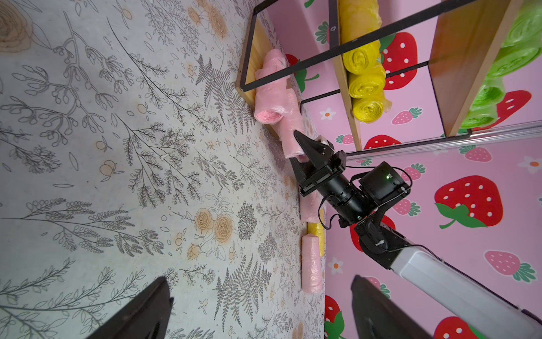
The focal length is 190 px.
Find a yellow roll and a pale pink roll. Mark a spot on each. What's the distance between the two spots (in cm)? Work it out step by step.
Yellow roll: pixel (365, 84), depth ≈ 30.3 cm
Pale pink roll: pixel (311, 269), depth ≈ 49.8 cm
Gap across the image ≈ 36.9 cm
Depth gap = 49.8 - 30.3 = 19.5 cm
Distance = √(gap across the image² + depth gap²) = √(36.9² + 19.5²) = 41.7 cm
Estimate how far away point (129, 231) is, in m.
0.176
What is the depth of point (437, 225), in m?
0.658
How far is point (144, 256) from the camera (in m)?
0.184
